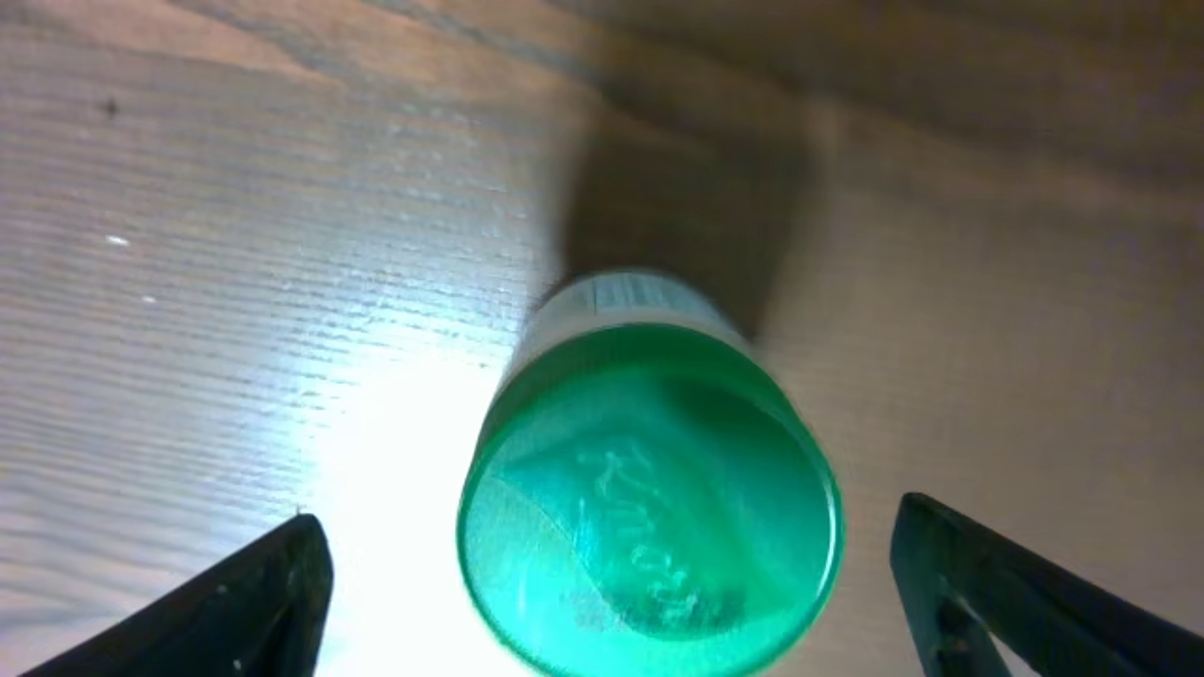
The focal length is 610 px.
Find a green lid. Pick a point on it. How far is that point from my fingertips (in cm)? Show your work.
Where the fingertips would meet: at (594, 560), depth ≈ 9.5 cm
Green lid: at (649, 535), depth ≈ 9.6 cm
Ahead = object depth - fingertip depth = 9.6 - 9.5 = 0.1 cm
Right of the fingertips ≈ 0.9 cm
Down from the fingertips ≈ -0.3 cm
Total distance = √(ahead² + right² + down²) = √(0.1² + 0.9² + (-0.3)²) = 1.0 cm
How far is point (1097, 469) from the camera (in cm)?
19.1
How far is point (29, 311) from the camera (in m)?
0.176
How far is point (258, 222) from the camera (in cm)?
16.9
